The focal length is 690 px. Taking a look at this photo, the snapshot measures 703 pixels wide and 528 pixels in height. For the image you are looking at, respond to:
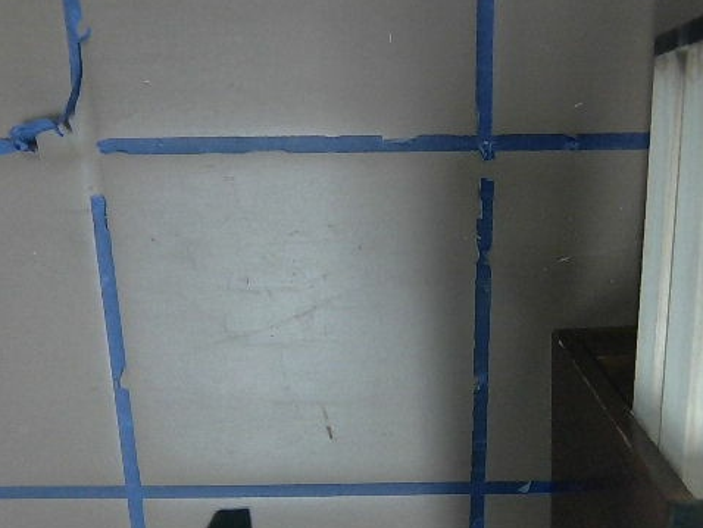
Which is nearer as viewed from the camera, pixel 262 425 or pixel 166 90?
pixel 166 90

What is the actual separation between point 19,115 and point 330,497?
1.062 feet

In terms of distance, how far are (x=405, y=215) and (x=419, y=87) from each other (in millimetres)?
80

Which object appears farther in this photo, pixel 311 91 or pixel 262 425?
pixel 262 425

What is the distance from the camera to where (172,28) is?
423 mm

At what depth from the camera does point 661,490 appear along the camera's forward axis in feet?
0.874

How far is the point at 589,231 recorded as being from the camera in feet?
1.423

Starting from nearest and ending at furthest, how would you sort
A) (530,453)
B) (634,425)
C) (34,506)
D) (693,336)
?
(693,336) → (634,425) → (530,453) → (34,506)

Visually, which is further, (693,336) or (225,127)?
(225,127)

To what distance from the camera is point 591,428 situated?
0.362 meters

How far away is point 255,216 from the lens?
1.473ft

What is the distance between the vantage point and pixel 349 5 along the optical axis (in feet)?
1.348

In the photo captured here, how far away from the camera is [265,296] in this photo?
46.2 cm

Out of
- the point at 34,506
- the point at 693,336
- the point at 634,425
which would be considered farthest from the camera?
the point at 34,506

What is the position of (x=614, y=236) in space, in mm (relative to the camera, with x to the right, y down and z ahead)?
(169, -18, 433)

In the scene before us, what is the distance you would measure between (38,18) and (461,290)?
11.99 inches

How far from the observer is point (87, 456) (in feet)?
1.647

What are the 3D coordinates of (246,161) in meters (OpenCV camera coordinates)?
(-0.065, -0.064, 0.440)

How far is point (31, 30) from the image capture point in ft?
1.407

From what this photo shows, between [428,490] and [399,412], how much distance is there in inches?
2.51

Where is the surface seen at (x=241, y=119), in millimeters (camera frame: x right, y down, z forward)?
(-67, -89, 434)

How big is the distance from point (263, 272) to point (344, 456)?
143mm

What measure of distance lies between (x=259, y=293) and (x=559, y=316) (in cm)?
20.0
